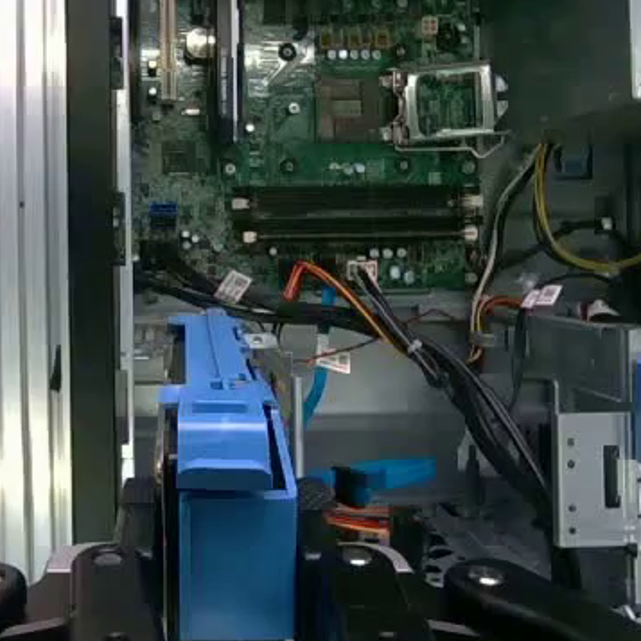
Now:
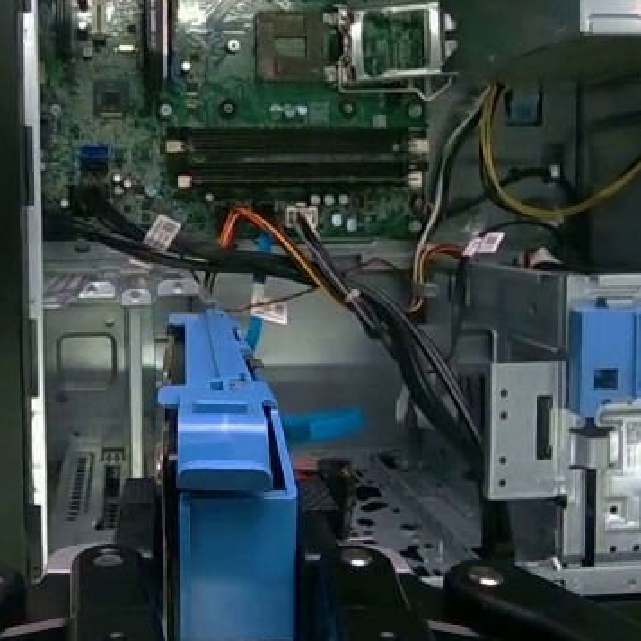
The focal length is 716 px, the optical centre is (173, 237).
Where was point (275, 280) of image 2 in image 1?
[339, 331]
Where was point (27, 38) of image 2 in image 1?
[121, 111]
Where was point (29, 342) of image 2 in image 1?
[121, 391]
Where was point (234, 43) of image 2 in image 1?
[294, 106]
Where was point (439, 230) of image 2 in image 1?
[494, 282]
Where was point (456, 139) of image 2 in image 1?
[509, 194]
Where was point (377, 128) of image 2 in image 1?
[432, 184]
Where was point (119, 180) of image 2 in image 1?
[187, 236]
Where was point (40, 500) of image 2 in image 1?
hidden
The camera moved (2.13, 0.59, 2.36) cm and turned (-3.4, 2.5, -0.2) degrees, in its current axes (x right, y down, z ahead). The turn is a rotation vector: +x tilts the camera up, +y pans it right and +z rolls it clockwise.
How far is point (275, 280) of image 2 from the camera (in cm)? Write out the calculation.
Same point in image 1: (339, 331)
Lens distortion: small
Without the rotation = (339, 331) rotated by (3.4, -2.5, 0.2) degrees = (305, 288)
Disparity in x = 305 - 275 = 30 px
Pixels from centre = 305 - 173 = 132 px
Depth = (focal length × move right - pixels from centre × move ahead) / disparity = (716 × 2.13 - 132 × 2.36) / 30 = (1525.08 - 311.52) / 30 = 1213.56 / 30 = 40.5 cm
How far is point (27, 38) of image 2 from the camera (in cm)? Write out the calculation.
Same point in image 1: (121, 111)
Lens distortion: small
Without the rotation = (121, 111) rotated by (3.4, -2.5, 0.2) degrees = (89, 66)
Disparity in x = 89 - 27 = 62 px
Pixels from centre = 89 - 173 = -84 px
Depth = (focal length × move right - pixels from centre × move ahead) / disparity = (716 × 2.13 - (-84) × 2.36) / 62 = (1525.08 - (-198.24)) / 62 = 1723.32 / 62 = 27.8 cm
